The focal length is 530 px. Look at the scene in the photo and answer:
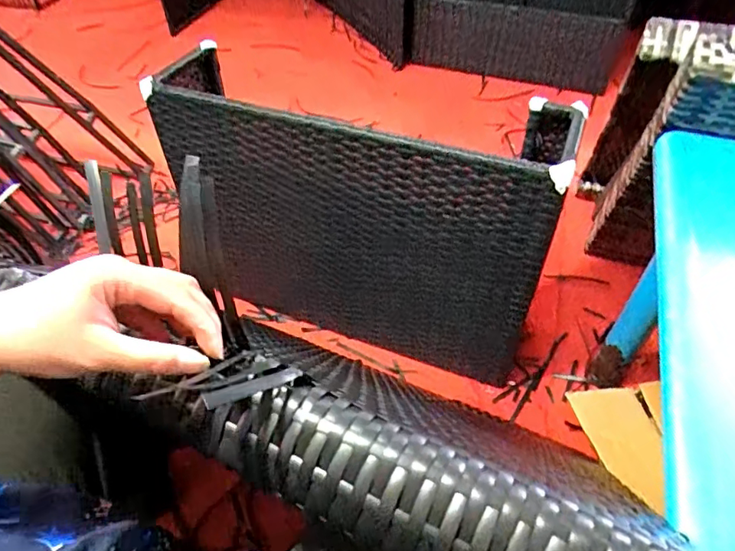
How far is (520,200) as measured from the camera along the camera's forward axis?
721mm

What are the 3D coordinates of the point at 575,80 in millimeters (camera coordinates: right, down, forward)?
(696, -652, 1758)

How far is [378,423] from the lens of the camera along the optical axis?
12.70 inches

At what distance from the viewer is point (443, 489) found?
0.29m

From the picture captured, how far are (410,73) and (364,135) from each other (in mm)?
1204

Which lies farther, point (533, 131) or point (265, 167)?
point (265, 167)

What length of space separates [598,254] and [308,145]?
2.604 feet

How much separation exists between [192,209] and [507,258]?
26.97 inches

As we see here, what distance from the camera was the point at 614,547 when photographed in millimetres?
266

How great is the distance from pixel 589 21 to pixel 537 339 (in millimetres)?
1103

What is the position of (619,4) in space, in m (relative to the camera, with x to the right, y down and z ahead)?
(0.761, -0.818, 1.584)

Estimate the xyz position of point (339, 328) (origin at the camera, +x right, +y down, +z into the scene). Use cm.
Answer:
(-6.1, 11.7, 115.1)

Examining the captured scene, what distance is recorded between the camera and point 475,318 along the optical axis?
0.95 meters

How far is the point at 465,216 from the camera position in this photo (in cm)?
77.3

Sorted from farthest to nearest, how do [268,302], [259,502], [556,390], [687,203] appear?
[268,302], [556,390], [259,502], [687,203]

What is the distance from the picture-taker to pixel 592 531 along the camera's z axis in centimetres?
27.3

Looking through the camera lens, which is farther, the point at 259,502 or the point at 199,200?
the point at 199,200

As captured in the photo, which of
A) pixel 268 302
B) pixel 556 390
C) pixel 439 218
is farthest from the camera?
pixel 268 302

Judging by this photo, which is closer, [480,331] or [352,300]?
[480,331]

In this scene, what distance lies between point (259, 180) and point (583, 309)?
75.8 cm

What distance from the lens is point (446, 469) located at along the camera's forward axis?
0.30 metres

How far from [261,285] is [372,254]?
34.5 centimetres

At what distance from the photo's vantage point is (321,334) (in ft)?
3.79
